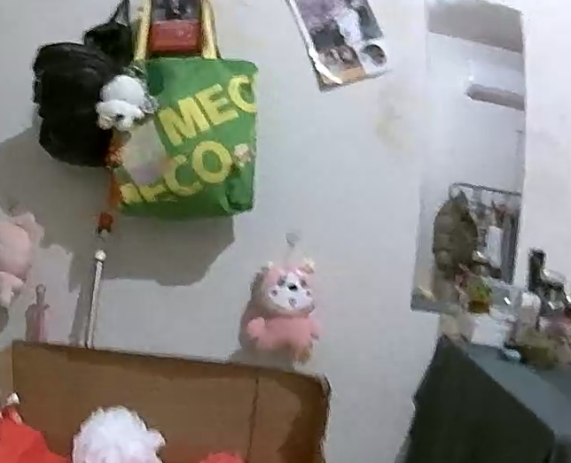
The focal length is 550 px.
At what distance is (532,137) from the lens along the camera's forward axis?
1.42m

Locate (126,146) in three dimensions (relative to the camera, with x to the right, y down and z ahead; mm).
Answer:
(-354, -203, 1213)

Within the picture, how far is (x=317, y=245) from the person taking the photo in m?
1.42

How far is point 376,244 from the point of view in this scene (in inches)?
55.96

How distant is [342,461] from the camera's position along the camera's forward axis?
56.67 inches

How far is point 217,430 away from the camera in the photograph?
0.56 m

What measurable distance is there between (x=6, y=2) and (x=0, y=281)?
83.9 cm

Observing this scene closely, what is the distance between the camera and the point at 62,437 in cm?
55.7

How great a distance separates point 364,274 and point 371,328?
14.4 centimetres

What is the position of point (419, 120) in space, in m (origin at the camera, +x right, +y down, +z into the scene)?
(0.363, -0.300, 1.414)

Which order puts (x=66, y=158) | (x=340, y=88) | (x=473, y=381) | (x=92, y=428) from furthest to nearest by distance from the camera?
(x=340, y=88) → (x=66, y=158) → (x=473, y=381) → (x=92, y=428)

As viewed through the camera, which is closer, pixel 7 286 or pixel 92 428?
pixel 92 428

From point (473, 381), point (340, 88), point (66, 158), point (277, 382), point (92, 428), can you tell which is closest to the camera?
point (92, 428)

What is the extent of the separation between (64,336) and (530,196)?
4.467ft

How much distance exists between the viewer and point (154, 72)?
3.951ft

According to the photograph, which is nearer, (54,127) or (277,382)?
(277,382)

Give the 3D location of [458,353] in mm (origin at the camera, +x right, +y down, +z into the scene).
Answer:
(430, 274, 1266)

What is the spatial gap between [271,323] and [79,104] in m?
0.70

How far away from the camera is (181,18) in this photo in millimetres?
1281

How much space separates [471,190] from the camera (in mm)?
1424

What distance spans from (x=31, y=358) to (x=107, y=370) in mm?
92

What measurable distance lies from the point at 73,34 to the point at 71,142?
1.236 feet

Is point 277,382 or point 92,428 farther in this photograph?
point 277,382
